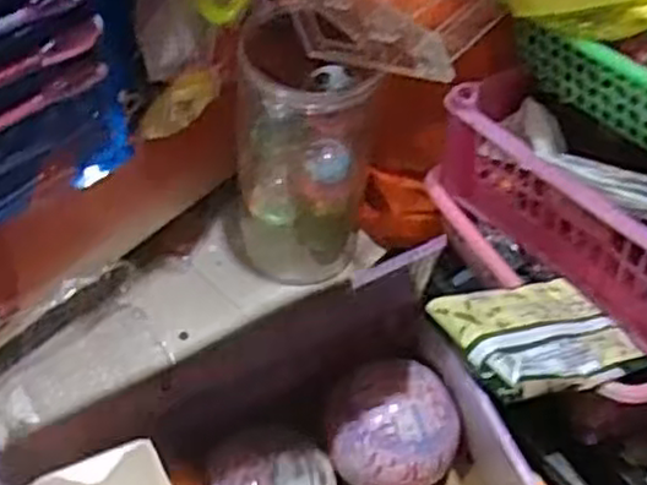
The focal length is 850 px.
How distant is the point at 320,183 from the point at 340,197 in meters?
0.04

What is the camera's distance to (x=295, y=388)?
604 mm

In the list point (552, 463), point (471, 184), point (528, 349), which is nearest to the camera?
point (528, 349)

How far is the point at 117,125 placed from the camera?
0.68 m

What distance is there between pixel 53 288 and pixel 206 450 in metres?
0.27

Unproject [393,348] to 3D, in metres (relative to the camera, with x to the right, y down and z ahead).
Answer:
(0.053, 0.079, 0.640)

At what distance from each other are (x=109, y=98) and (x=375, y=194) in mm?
308

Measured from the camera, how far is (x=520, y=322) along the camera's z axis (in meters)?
0.60

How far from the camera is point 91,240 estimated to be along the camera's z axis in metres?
0.77

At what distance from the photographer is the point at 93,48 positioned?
1.970 ft

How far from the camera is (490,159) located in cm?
70.8

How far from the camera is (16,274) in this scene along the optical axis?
2.361ft

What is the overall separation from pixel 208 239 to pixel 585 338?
1.411 ft

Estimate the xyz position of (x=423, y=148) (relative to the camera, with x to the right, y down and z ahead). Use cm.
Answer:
(9.6, -9.0, 82.0)

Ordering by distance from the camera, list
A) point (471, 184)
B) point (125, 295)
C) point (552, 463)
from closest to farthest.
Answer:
point (552, 463) → point (471, 184) → point (125, 295)

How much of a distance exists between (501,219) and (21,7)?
0.41 meters

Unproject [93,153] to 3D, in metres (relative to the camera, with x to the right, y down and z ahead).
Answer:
(-0.184, -0.071, 0.681)

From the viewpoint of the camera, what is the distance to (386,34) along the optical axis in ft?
2.13

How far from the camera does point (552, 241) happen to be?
0.67m

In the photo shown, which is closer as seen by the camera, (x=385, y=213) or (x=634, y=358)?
(x=634, y=358)

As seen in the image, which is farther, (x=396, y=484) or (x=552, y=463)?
(x=552, y=463)

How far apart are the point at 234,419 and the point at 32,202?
25.2 centimetres

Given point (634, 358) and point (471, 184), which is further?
point (471, 184)
